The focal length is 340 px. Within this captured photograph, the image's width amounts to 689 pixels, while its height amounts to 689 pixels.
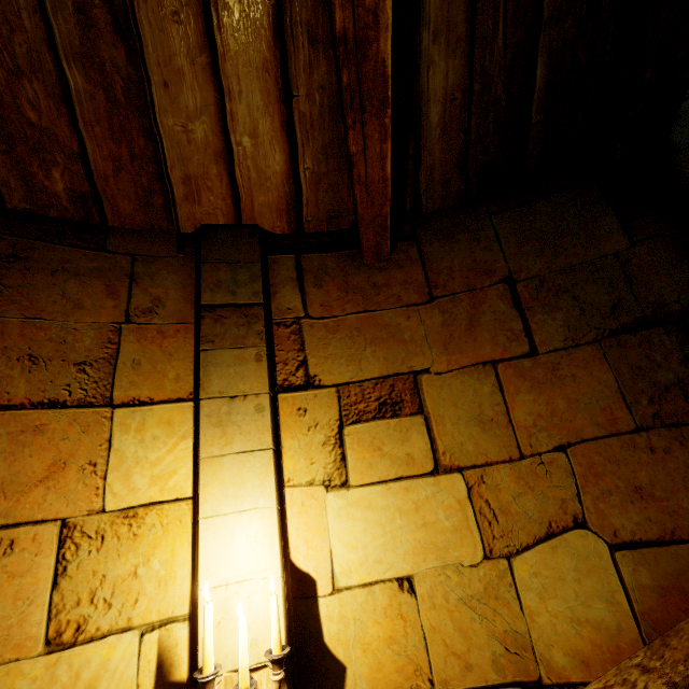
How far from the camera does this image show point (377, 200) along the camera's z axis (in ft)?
7.69

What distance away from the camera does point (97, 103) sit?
1.92 m

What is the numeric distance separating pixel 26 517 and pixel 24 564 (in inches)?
9.3

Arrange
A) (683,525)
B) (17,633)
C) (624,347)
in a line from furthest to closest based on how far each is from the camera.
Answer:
(624,347), (683,525), (17,633)

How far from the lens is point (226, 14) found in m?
1.64

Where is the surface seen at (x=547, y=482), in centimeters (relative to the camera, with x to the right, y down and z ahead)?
(134, 91, 227)

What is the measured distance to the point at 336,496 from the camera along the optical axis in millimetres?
2363

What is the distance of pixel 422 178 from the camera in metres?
2.76

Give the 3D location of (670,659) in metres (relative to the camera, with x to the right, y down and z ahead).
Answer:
(1.55, 1.50, 1.64)

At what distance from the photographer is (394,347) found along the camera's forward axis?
2.76 m

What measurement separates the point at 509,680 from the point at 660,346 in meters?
2.26

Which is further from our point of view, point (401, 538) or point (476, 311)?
point (476, 311)

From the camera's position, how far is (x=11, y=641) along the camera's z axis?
1.74 m

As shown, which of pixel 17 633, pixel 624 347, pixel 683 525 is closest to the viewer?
pixel 17 633

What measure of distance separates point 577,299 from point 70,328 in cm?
361

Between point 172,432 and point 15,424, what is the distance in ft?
2.80

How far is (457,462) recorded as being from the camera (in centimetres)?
243

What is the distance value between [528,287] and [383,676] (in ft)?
9.06

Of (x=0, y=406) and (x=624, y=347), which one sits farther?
(x=624, y=347)

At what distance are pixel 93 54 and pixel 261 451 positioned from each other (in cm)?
234

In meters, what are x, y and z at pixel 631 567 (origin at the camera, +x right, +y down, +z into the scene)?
(1.69, 1.31, 2.03)

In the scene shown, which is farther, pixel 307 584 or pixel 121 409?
pixel 121 409

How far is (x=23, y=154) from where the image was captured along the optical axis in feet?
6.98
